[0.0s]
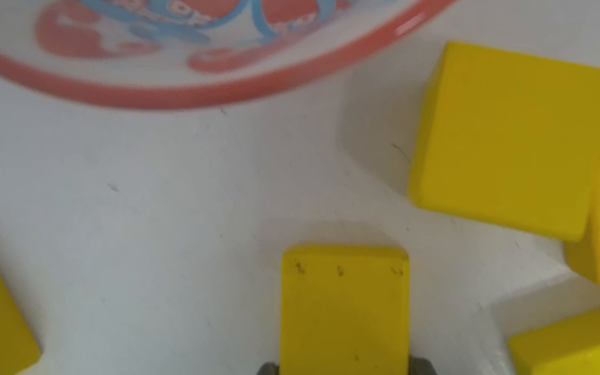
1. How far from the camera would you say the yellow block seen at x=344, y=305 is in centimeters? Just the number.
8.5
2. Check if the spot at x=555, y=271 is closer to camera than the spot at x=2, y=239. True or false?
true
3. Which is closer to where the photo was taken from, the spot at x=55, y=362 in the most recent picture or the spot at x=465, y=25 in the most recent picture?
spot at x=465, y=25 in the most recent picture
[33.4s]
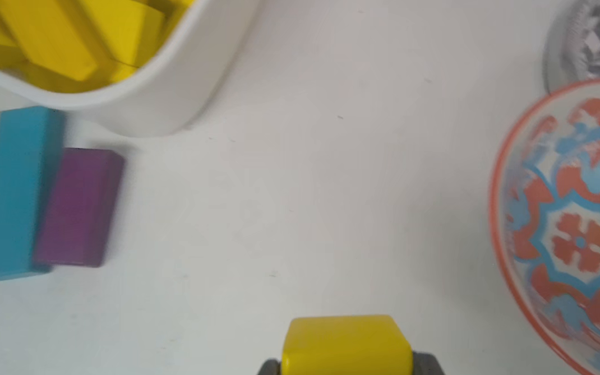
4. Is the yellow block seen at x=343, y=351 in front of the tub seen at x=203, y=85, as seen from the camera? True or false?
true
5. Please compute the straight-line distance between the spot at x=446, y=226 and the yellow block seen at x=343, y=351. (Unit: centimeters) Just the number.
14.7
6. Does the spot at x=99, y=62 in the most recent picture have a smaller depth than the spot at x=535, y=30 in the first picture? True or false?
false
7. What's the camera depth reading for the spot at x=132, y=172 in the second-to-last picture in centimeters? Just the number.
11.0
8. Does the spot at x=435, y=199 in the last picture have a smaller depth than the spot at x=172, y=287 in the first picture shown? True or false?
false
